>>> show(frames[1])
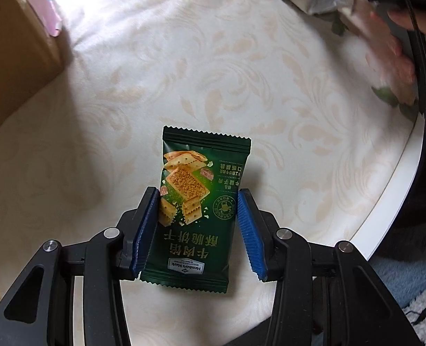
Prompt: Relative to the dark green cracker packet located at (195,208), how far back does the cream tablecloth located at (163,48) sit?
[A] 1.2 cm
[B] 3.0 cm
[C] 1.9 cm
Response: [B]

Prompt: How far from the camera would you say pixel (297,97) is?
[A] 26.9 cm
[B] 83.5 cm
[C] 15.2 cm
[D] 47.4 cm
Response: [C]

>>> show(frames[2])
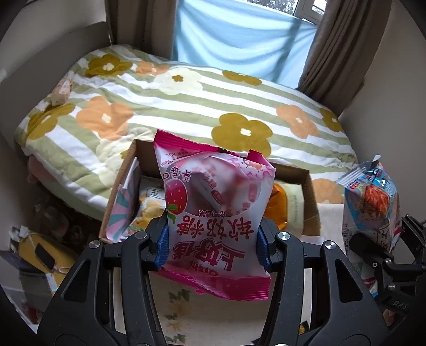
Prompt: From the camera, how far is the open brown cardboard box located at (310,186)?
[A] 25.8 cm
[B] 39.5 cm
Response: [A]

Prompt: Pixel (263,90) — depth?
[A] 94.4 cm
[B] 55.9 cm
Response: [A]

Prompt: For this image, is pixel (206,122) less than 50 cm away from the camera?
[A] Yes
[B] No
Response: [B]

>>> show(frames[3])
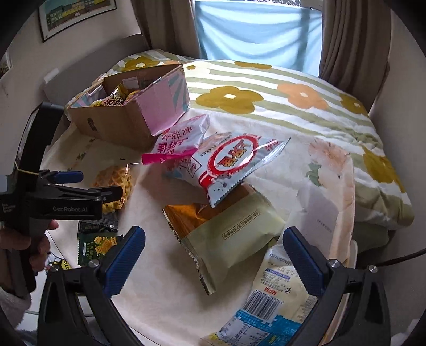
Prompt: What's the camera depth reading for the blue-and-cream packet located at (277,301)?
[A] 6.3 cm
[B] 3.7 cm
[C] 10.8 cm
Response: [C]

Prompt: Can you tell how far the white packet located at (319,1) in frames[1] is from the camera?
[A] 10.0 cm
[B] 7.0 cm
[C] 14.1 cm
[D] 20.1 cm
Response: [C]

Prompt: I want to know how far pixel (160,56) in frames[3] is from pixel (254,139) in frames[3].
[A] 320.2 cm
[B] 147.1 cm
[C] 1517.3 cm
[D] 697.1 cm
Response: [B]

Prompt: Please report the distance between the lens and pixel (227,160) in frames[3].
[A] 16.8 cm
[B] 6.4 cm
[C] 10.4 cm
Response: [A]

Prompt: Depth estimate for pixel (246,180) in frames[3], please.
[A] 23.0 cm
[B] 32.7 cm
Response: [A]

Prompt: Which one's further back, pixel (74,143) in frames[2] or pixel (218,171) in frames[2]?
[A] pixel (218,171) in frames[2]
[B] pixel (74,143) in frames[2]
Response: [B]

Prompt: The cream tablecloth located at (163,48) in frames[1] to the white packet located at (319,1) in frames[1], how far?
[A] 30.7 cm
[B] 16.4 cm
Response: [B]

